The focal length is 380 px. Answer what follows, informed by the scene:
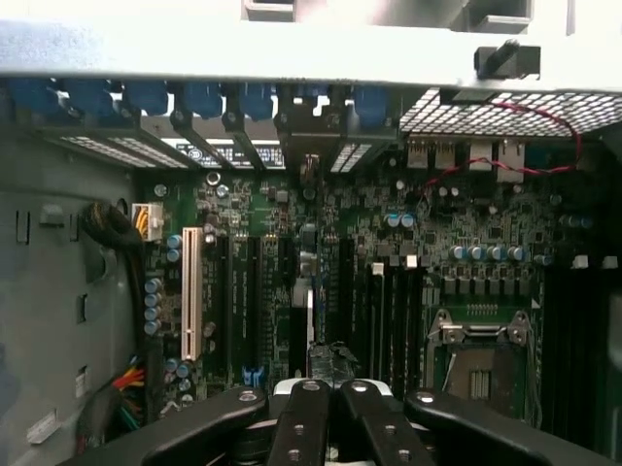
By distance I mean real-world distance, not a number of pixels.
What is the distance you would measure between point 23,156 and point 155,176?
102mm

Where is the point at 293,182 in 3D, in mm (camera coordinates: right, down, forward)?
(-11, -37, 258)

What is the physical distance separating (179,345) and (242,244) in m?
0.080

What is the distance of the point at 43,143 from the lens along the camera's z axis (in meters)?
0.166

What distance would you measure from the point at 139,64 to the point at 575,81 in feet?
0.413

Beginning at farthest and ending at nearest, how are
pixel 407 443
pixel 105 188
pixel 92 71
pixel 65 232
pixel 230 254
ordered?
pixel 230 254 → pixel 105 188 → pixel 65 232 → pixel 92 71 → pixel 407 443

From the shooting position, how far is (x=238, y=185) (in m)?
0.258

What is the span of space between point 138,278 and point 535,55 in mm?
241

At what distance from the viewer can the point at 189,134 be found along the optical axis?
159 mm

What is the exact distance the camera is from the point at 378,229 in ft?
0.852

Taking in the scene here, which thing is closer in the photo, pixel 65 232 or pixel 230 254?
pixel 65 232

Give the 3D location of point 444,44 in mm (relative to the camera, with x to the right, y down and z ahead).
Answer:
(39, -56, 109)

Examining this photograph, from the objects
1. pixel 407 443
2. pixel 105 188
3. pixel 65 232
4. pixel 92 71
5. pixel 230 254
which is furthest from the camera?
pixel 230 254

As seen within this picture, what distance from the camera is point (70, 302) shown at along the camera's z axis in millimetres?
189

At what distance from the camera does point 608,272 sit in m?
0.259

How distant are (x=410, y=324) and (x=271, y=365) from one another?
99mm

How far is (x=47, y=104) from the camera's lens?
14.1 cm

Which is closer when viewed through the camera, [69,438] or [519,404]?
[69,438]

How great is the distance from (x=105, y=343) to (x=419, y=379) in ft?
0.662

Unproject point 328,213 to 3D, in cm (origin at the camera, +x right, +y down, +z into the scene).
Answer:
(1.3, -1.7, 26.0)

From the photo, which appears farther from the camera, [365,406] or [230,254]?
[230,254]

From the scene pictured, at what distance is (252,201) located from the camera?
0.259m

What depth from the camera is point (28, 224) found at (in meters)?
0.158
